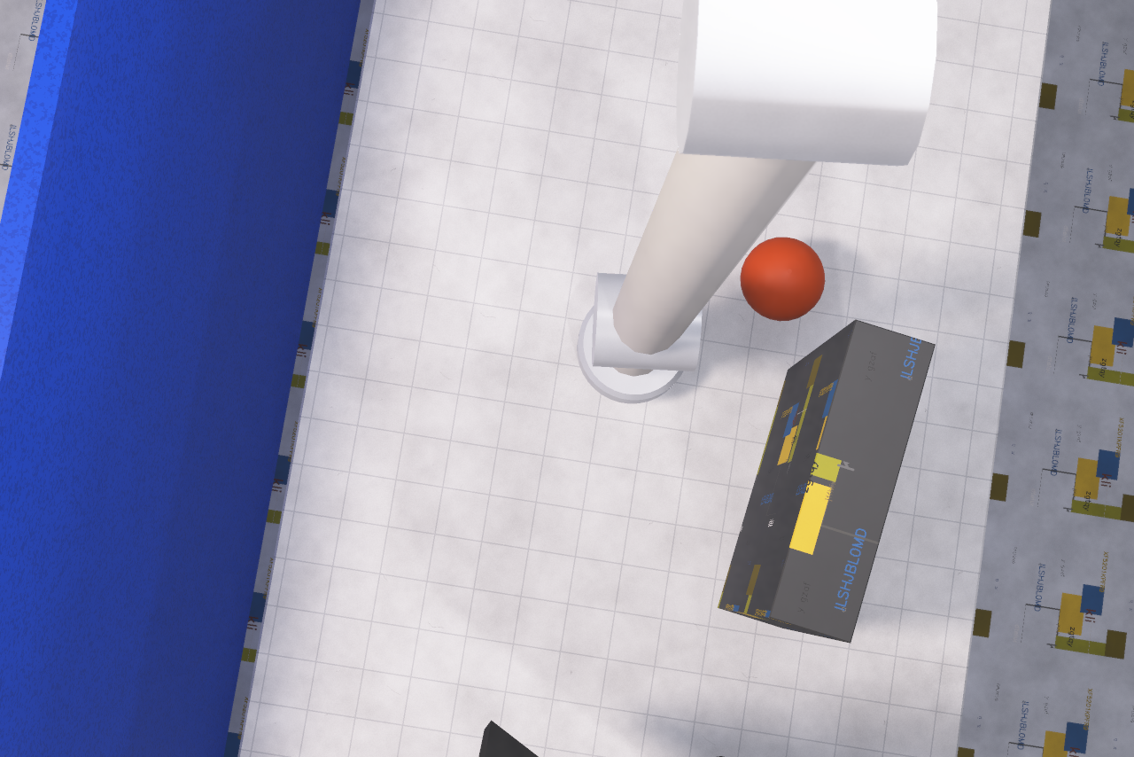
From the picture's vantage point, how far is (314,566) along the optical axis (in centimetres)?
126.3

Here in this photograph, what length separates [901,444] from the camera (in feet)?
3.360

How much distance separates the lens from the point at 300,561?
4.144 feet

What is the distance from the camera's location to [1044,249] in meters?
2.197

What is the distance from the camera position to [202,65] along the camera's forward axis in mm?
1384

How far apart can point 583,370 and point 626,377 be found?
3.8 centimetres

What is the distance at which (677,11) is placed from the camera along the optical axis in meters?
1.326

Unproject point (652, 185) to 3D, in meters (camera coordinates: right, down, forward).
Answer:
(0.070, -0.158, 1.308)

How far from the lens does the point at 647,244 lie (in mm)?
823

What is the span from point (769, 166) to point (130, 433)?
0.901m

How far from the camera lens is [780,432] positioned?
1223mm

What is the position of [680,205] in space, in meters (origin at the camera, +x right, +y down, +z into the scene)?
(0.049, -0.074, 0.686)

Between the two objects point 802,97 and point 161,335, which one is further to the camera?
point 161,335

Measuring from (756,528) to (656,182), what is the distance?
0.305 m

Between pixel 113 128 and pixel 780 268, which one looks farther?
pixel 780 268

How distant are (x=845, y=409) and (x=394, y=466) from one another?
405mm

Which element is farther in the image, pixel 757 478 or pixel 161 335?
pixel 161 335
